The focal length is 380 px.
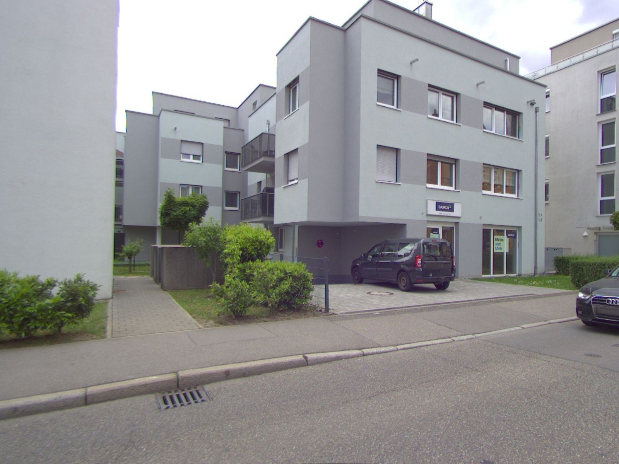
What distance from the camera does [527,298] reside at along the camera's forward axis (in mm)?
9964

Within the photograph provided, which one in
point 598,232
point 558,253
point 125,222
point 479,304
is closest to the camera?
point 479,304

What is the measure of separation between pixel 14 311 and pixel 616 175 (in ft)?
82.3

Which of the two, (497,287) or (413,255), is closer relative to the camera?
(413,255)

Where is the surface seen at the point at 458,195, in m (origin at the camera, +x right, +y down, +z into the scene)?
(6.48, -1.51, 16.11)

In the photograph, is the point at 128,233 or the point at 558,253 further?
the point at 128,233

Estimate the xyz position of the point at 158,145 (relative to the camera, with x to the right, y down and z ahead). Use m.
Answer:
(-9.46, -5.23, 24.75)

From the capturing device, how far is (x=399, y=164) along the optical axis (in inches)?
577

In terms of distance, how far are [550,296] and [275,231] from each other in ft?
45.7

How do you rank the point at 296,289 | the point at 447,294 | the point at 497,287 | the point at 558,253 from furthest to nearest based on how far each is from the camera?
the point at 558,253 > the point at 497,287 > the point at 447,294 > the point at 296,289

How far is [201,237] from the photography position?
33.0ft

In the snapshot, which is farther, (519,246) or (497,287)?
(519,246)

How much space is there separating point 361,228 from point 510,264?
785 cm

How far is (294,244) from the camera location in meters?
18.3

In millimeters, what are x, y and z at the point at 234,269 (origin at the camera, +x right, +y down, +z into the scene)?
(-1776, 861, 9251)

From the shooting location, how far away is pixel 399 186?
47.8ft

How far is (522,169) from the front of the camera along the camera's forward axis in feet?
59.5

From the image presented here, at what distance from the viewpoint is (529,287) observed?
1192cm

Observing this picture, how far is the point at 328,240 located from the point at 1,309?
1429cm

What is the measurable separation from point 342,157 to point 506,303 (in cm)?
791

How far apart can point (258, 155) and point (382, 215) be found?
24.5ft

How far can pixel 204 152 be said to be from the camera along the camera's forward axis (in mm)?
25948

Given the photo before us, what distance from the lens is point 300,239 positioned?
1833 cm
